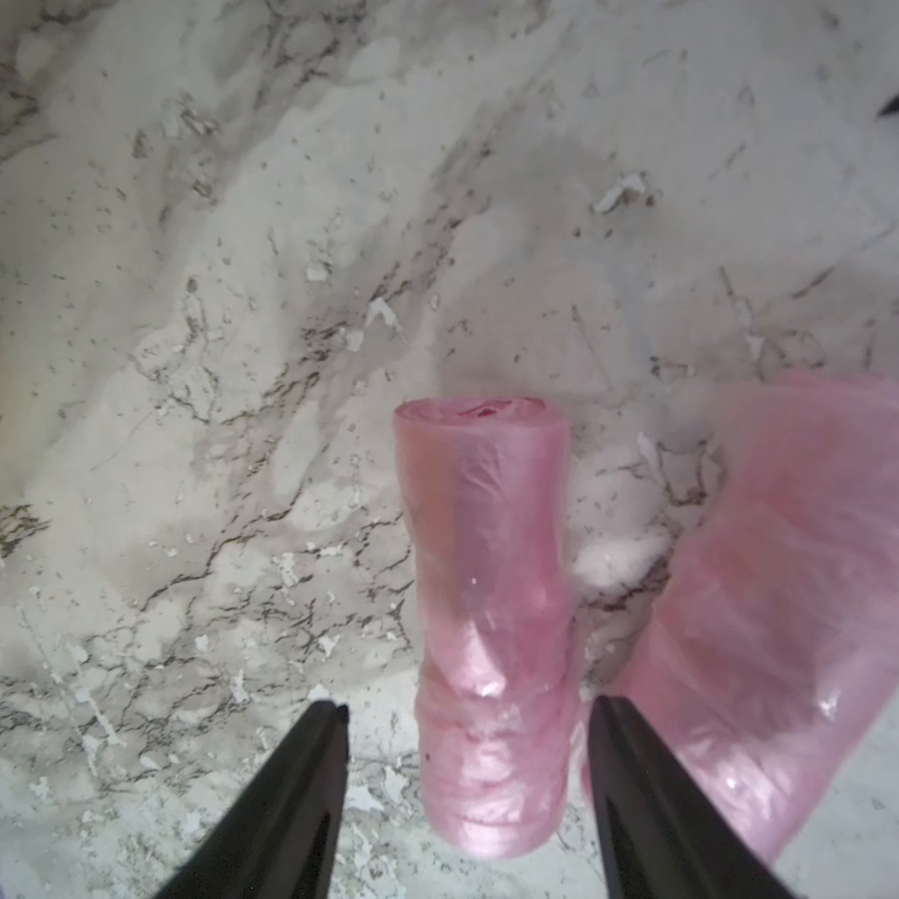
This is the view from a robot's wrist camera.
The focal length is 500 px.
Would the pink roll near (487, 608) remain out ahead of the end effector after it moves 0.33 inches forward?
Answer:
yep
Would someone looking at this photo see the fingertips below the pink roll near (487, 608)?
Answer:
Yep.
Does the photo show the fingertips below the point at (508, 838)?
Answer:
Nope.
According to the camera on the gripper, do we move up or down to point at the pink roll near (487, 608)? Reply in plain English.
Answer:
Direction: up.
